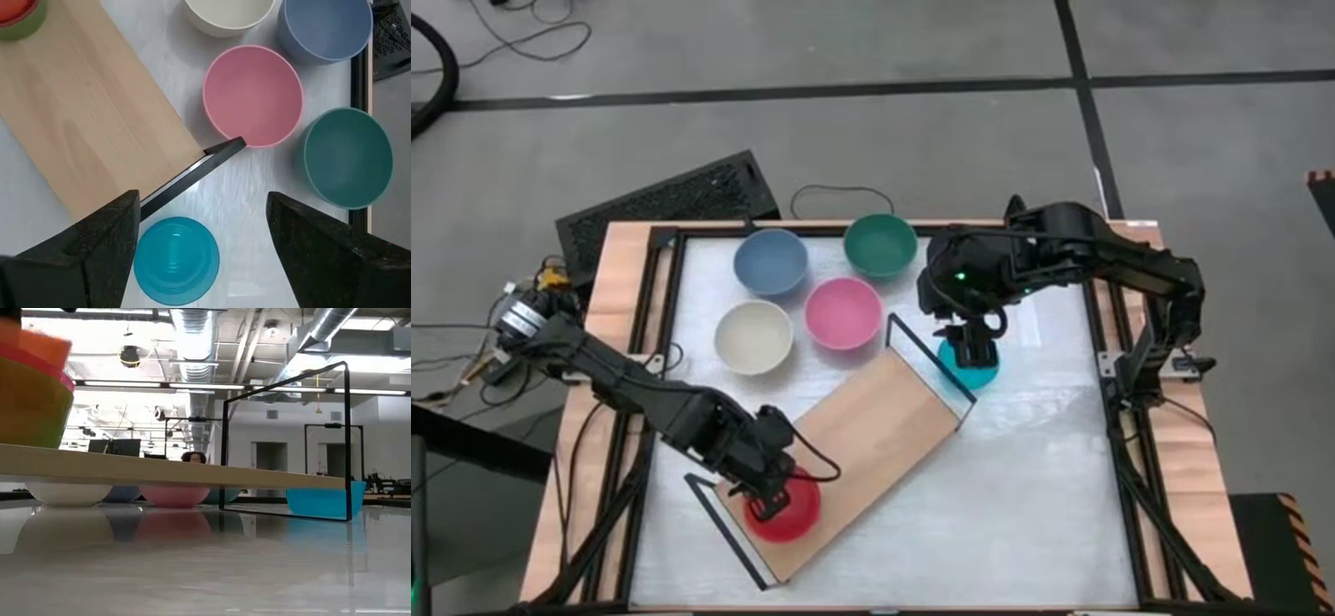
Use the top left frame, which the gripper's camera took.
Approach-axis distance from fingertips to the cyan bowl at (x=175, y=256), please.
Answer: Around 0.249 meters.
Find the gripper displacement, left-right and up-down in the camera view, that aligns it with the cyan bowl at (x=175, y=256).
Answer: 0.014 meters left; 0.241 meters down.
